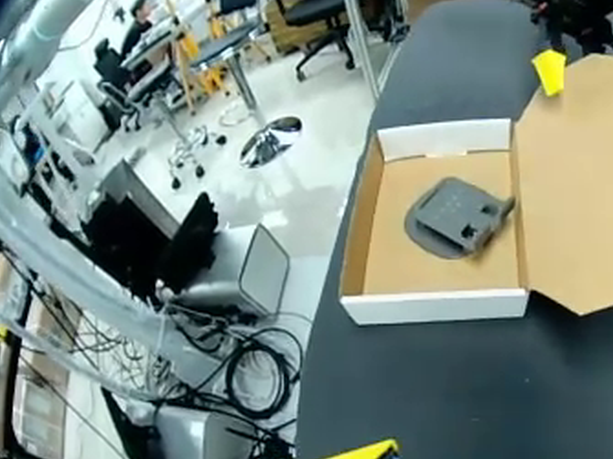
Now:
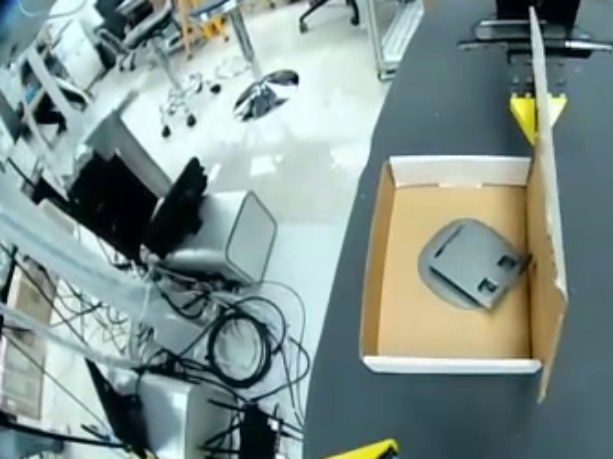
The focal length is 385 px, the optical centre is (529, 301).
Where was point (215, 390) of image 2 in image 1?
[234, 421]
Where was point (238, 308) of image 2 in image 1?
[255, 340]
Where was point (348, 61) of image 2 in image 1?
[347, 103]
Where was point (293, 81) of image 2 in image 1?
[296, 127]
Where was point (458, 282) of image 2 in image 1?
[442, 230]
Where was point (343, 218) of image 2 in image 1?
hidden
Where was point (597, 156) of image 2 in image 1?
hidden
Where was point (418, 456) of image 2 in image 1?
[408, 411]
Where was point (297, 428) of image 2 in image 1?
hidden
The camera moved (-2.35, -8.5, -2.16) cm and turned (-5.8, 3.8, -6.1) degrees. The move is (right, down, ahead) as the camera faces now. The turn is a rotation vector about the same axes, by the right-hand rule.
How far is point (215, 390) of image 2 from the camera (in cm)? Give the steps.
Match in image 1: (234, 421)
Lens distortion: too large to triangulate
Depth by eye ≈ 75.9 cm
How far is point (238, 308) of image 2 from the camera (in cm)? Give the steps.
Match in image 1: (255, 340)
Lens distortion: too large to triangulate
Depth by eye ≈ 87.6 cm
